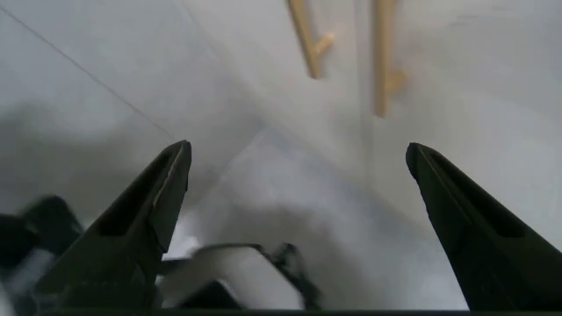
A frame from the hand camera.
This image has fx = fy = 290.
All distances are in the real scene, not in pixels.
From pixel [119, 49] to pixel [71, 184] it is 12.5 inches.
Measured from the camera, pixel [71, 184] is 24.3 inches away.
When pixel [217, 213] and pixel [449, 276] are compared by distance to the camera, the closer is pixel [449, 276].
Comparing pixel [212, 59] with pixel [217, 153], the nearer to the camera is pixel [212, 59].
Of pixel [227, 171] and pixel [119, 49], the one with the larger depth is pixel [227, 171].
